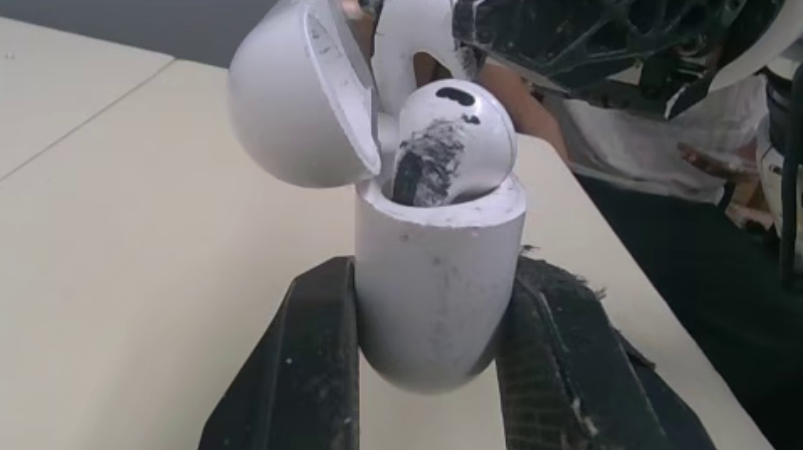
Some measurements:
**Supposing the image were spun a quarter turn four times, would the earbud seen at x=456, y=131 lie to the right or left of the lid?**
right

**If this picture were rotated 180 degrees, would the earbud seen at x=456, y=131 end up to the left or right of the lid?**
left

